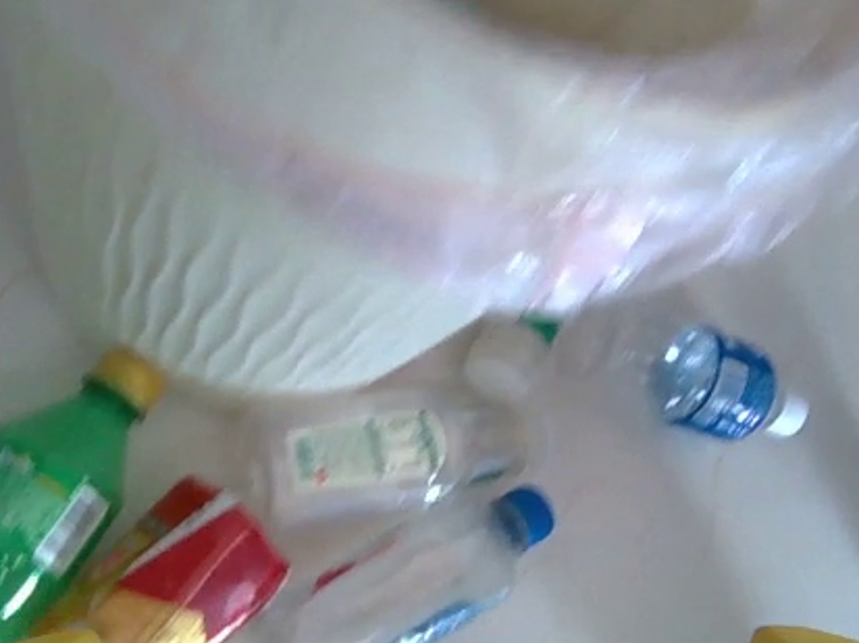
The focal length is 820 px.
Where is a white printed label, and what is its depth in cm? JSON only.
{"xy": [392, 450], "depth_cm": 37.6}
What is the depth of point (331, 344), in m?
0.301
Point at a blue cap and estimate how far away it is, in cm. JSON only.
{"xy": [525, 512], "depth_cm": 41.5}
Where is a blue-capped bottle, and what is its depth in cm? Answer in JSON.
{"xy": [446, 564], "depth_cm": 38.1}
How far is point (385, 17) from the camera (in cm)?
14.1
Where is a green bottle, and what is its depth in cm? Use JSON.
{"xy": [17, 523], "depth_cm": 30.1}
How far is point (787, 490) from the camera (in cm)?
55.4
